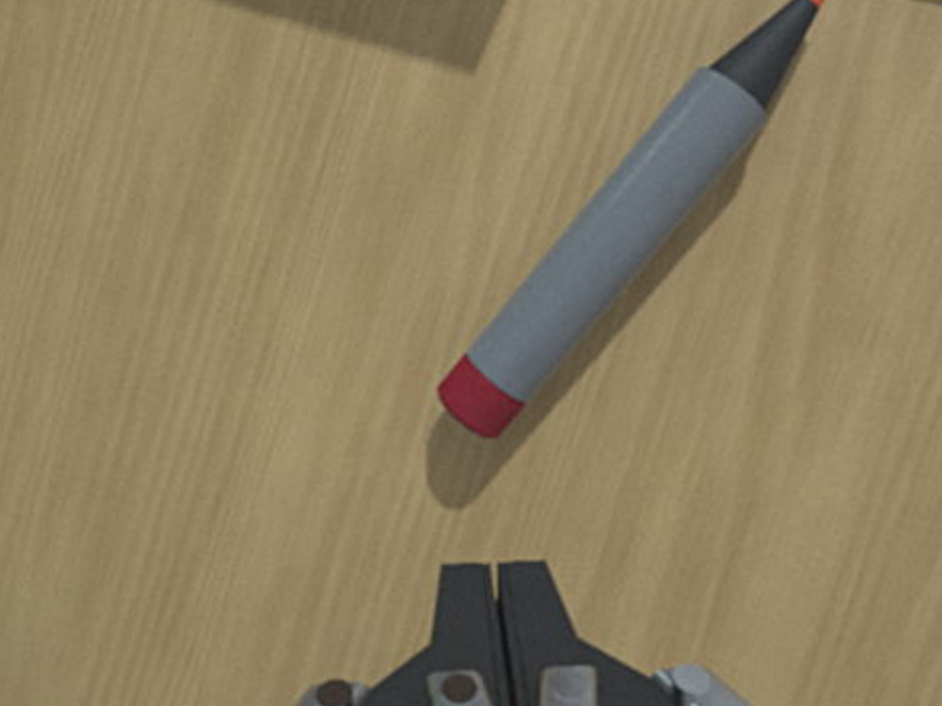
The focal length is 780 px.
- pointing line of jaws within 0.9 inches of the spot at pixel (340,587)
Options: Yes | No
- No
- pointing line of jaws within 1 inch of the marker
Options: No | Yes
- No
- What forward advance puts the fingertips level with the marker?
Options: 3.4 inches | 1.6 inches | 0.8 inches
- 1.6 inches
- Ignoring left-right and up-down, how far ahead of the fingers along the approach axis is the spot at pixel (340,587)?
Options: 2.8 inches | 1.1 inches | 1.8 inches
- 1.8 inches
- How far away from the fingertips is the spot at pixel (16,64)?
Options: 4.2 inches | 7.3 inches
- 7.3 inches
